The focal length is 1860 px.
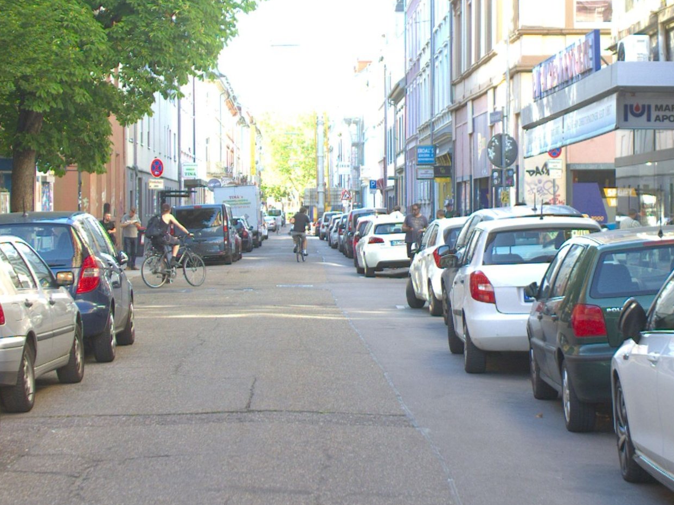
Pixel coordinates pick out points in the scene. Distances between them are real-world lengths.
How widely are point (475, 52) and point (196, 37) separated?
925 inches

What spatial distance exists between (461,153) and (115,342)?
49376 millimetres

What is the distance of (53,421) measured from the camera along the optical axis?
13899 mm

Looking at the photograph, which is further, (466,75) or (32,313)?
(466,75)

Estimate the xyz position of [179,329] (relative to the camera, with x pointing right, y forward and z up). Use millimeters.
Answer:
(-2013, 23722, -982)

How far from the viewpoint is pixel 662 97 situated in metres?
24.1

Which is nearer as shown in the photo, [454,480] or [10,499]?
[10,499]

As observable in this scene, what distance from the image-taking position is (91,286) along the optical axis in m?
18.8

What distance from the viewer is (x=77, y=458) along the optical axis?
1170 centimetres

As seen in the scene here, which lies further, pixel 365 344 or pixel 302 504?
pixel 365 344

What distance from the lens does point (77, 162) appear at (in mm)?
47024

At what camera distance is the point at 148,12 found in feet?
132

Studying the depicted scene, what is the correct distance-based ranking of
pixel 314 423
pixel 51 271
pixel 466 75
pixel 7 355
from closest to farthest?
pixel 7 355 < pixel 314 423 < pixel 51 271 < pixel 466 75

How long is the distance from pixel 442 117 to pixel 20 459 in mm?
66146

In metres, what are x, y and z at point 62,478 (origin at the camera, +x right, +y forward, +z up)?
(-1.58, 10.66, -1.29)

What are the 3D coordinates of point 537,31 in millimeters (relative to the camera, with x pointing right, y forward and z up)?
(4914, 45583, 5386)

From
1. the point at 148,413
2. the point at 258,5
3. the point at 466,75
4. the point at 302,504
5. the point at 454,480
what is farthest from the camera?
the point at 466,75

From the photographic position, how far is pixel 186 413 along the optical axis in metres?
14.2

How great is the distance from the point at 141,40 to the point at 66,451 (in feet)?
114

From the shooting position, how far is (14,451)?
1194 centimetres

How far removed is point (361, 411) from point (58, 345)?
260cm

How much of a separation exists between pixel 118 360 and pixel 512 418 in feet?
20.8

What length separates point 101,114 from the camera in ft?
151
